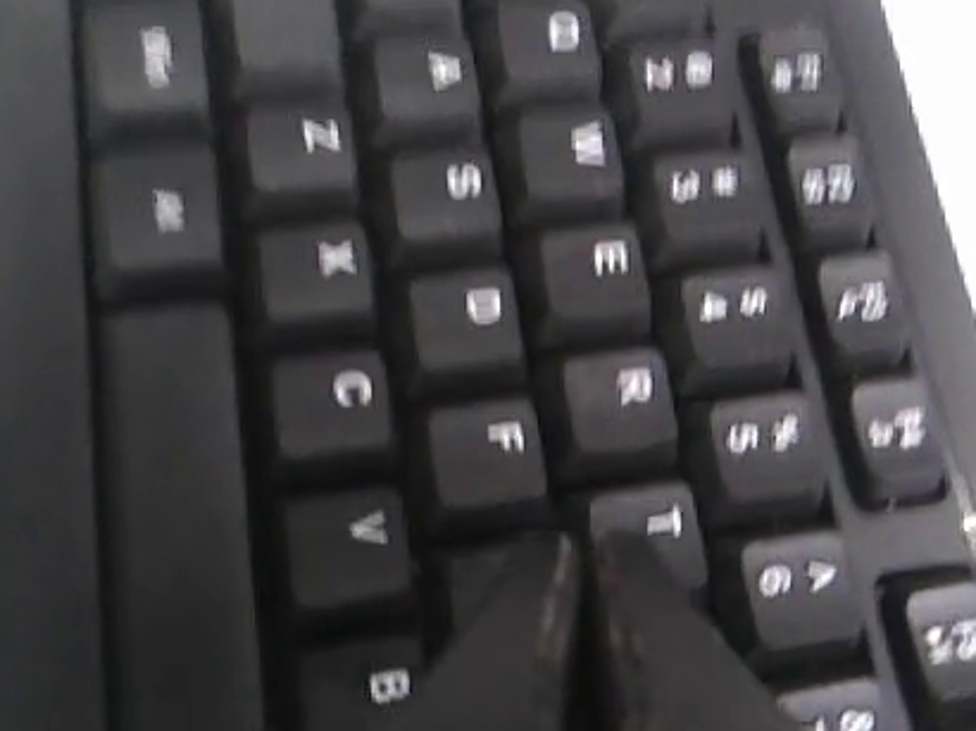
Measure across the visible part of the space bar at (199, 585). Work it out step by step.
True size: about 1.7 cm
Opposite edges: (107, 590), (249, 583)
Size in the image = sqrt((249 - 107)^2 + (590 - 583)^2) = 142 px
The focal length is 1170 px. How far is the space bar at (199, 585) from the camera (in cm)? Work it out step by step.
Distance from the camera = focal length * true size / size in the image = 1170 * 1.7 / 142 = 14.0 cm
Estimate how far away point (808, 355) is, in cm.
16.7
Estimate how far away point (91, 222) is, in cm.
16.1
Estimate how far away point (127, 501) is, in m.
0.148
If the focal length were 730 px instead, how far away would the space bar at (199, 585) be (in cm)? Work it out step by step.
Distance from the camera = focal length * true size / size in the image = 730 * 1.7 / 142 = 8.7 cm
